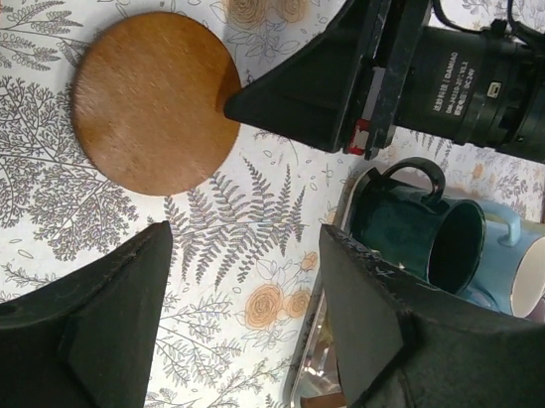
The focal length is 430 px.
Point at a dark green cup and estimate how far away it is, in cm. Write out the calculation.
Location: (418, 224)
Opposite edges: (363, 187), (481, 249)
Apparent size = sqrt((481 - 363)^2 + (249 - 187)^2) = 133 px
Real size: about 11.6 cm
Distance = focal length * real size / apparent size = 430 * 11.6 / 133 = 37.5 cm
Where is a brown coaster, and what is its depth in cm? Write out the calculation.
Location: (158, 80)
Opposite edges: (152, 195), (160, 13)
Apparent size = sqrt((160 - 152)^2 + (195 - 13)^2) = 182 px
Real size: about 10.7 cm
Distance = focal length * real size / apparent size = 430 * 10.7 / 182 = 25.3 cm
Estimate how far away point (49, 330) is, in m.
0.06
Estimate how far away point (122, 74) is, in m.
0.24
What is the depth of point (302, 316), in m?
0.39
